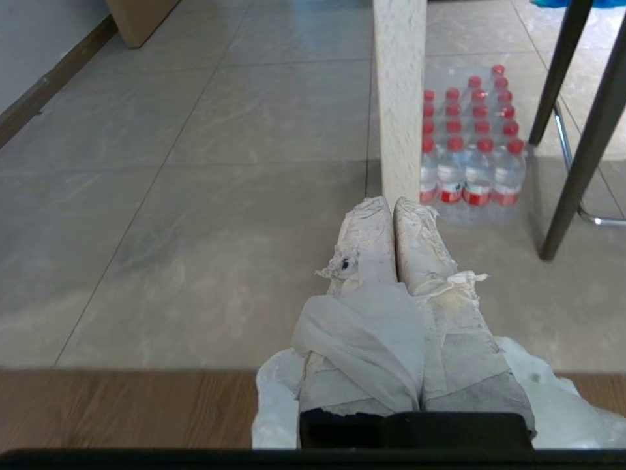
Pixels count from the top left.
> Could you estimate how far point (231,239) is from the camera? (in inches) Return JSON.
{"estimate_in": 41.8}
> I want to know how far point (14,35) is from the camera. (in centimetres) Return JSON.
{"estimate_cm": 157.2}
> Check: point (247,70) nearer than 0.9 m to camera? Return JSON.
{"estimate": false}
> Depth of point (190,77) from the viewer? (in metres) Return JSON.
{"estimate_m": 1.684}
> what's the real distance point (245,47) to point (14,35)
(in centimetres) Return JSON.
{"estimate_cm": 79.5}
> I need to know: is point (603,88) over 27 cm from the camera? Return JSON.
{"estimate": true}
